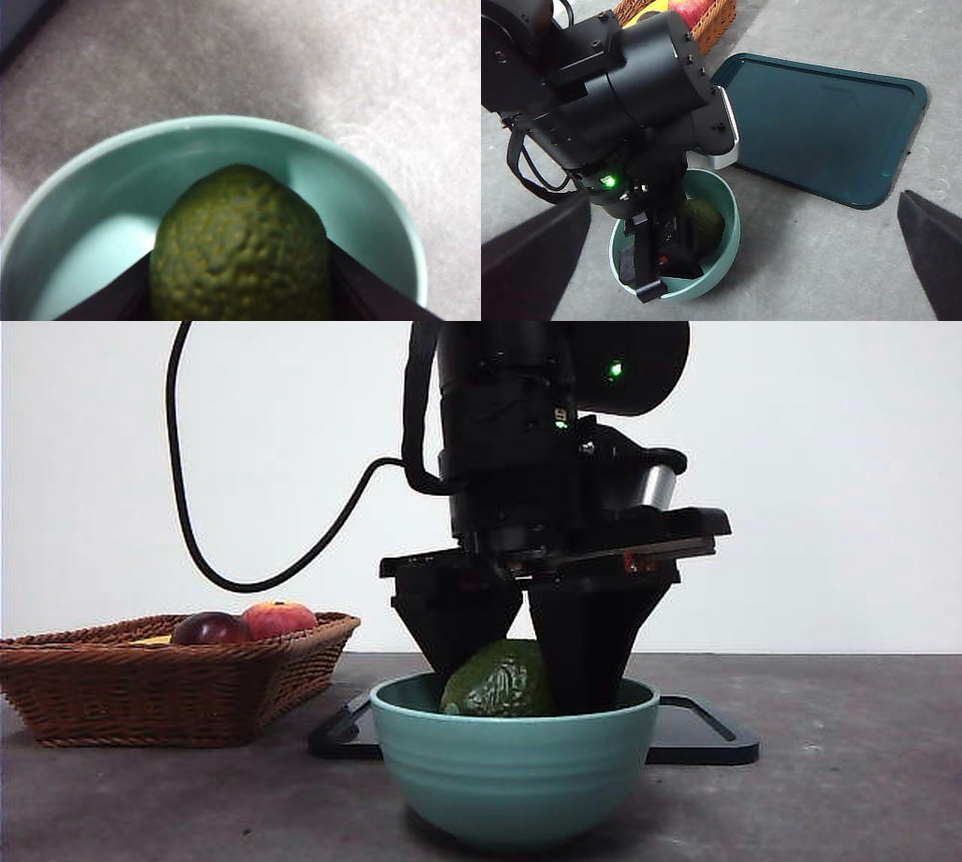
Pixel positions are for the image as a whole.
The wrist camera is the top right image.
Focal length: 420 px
To bring the tool in line with the bowl seen at (717, 251), nudge it left.
In the pointing direction, the distance still to close between the jaws and the avocado seen at (703, 221) is 19.5 centimetres.
The horizontal and vertical correction to target the avocado seen at (703, 221) is 3.5 centimetres left and 15.2 centimetres down.
The straight-line distance between the gripper tips and the dark green flat tray seen at (821, 124) is 34.8 centimetres.
On the wrist cam picture, the bowl seen at (717, 251) is away from where the fingers aim, vertically, by 18.6 centimetres down.
